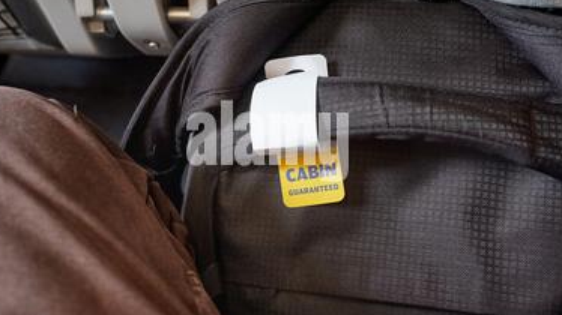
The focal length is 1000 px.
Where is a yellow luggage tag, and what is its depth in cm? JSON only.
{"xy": [311, 180], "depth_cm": 82.1}
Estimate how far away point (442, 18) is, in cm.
85.3
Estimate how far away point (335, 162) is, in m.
0.817
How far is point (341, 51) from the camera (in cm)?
85.3
